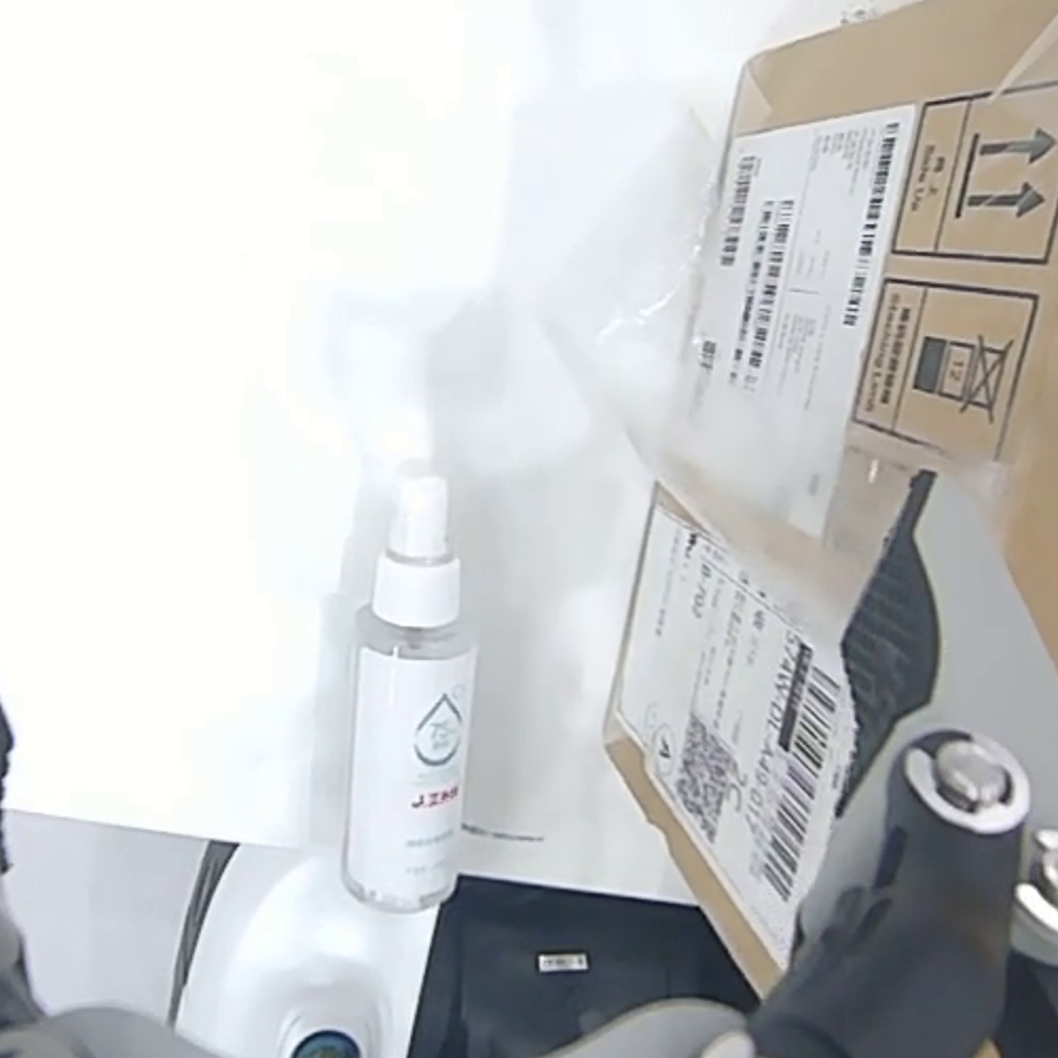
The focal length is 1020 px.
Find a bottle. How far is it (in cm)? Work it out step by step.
Position in the image: (400, 862)
Edge pixels: (398, 911), (428, 470)
Apparent span = √((428 - 398)² + (911 - 470)²) = 442 px
Physical span ≈ 14.1 cm
Depth = focal length × physical span / apparent span = 1020 × 14.1 / 442 = 32.5 cm
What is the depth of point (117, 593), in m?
0.33
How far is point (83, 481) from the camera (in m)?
0.32
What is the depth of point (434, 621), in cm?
30.7
